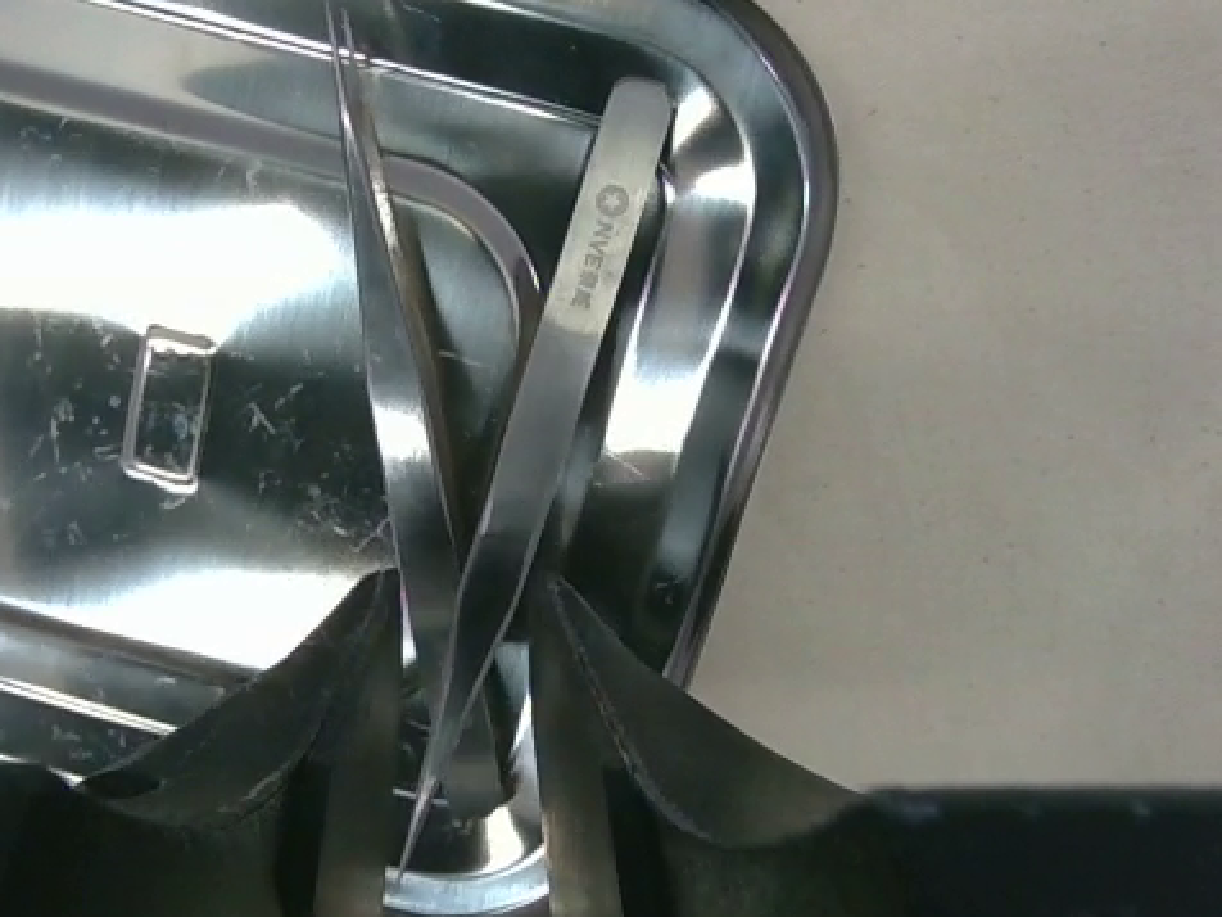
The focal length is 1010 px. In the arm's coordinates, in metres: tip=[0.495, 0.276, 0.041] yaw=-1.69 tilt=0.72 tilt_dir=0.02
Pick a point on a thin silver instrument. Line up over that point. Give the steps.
Thin silver instrument: at (632, 139)
Where the gripper would land: (468, 588)
Gap right in the picture: about 0.024 m
Gap up in the picture: about 0.066 m
Picture right, in the arm's axes = (cos(yaw), sin(yaw)) = (cos(-1.69), sin(-1.69)) = (-0.119, -0.993)
Picture up, in the arm's axes = (-sin(yaw), cos(yaw)) = (0.993, -0.119)
Move = gap right * picture right + gap up * picture up = 0.024 * (-0.119, -0.993) + 0.066 * (0.993, -0.119) = (0.063, -0.032) m
New position = tip + move = (0.495, 0.276) + (0.063, -0.032) = (0.558, 0.244) m
Distance to move = sqrt(0.063^2 + (-0.032)^2) = 0.071 m
Lined up already (within 0.02 m)? 0.071 >= 0.02, so no
